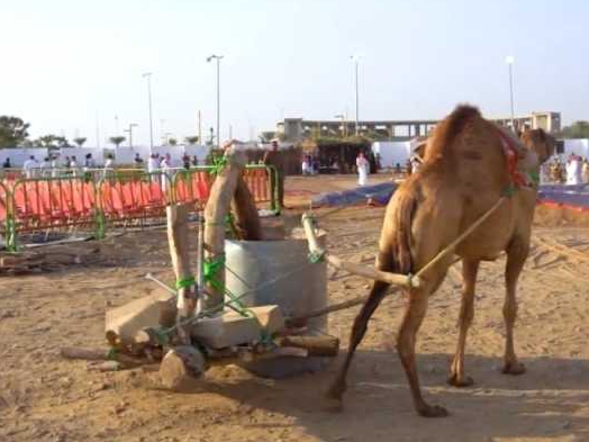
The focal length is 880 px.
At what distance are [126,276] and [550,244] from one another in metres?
6.93

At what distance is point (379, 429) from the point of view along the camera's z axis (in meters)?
5.83

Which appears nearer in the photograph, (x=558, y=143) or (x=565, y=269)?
(x=558, y=143)

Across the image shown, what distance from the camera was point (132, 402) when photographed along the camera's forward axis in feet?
21.5

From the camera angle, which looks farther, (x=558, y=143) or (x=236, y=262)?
(x=558, y=143)

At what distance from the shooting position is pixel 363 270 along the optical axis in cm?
603

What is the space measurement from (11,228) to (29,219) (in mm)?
2184

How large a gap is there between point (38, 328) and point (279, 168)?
15.3 meters

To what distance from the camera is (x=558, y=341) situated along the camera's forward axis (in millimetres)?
8212

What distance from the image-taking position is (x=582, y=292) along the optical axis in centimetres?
1049

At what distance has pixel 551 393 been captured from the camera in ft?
21.8

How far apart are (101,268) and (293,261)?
280 inches

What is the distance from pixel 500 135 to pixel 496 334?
243 cm

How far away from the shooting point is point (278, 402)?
21.3 ft

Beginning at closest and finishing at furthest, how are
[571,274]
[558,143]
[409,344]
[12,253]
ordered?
[409,344] → [558,143] → [571,274] → [12,253]

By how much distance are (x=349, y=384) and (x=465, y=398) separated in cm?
92

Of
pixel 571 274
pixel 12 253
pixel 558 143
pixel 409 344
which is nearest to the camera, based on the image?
pixel 409 344

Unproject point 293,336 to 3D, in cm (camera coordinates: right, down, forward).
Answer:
(0, 90, 683)

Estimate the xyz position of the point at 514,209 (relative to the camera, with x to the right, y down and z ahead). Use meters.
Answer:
(1.77, -0.09, 7.07)

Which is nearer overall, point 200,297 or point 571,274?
point 200,297

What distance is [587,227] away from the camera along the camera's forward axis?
707 inches

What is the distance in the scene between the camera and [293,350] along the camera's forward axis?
6.35 meters

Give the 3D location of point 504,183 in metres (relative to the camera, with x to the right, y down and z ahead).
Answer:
(1.61, -0.28, 6.72)
